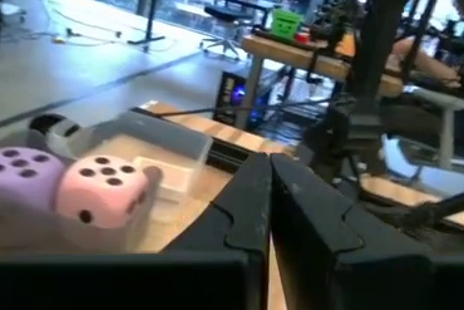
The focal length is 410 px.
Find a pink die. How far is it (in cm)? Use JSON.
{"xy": [103, 195], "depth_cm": 42.5}
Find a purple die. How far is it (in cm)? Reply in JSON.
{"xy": [8, 191], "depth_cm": 39.7}
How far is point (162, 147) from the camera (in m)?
0.710
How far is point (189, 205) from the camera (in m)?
0.580
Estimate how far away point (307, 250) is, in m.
0.070
